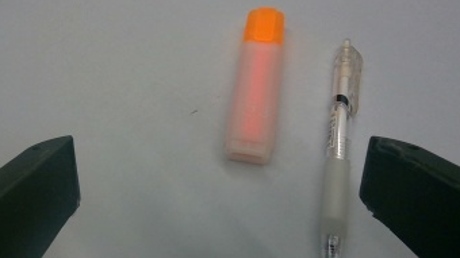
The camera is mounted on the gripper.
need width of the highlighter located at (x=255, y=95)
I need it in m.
Side to side, the width of the highlighter located at (x=255, y=95) is about 0.025 m.
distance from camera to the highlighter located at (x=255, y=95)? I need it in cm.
The camera is separated from the highlighter located at (x=255, y=95) by 16.4 cm.
